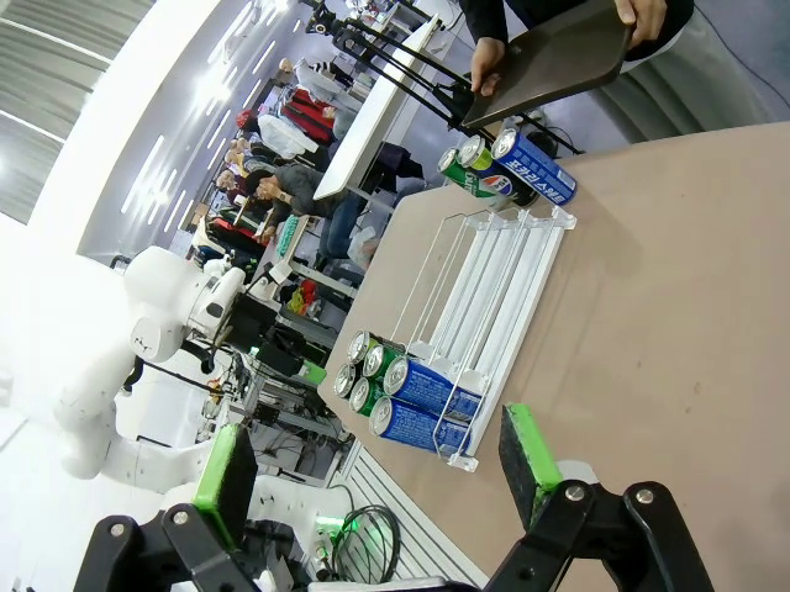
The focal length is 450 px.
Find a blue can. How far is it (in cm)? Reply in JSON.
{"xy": [410, 381], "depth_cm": 54.1}
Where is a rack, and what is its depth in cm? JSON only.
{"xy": [491, 258], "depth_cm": 72.3}
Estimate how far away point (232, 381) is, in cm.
282.1
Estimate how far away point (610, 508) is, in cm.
9.3
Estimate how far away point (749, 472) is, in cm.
26.9
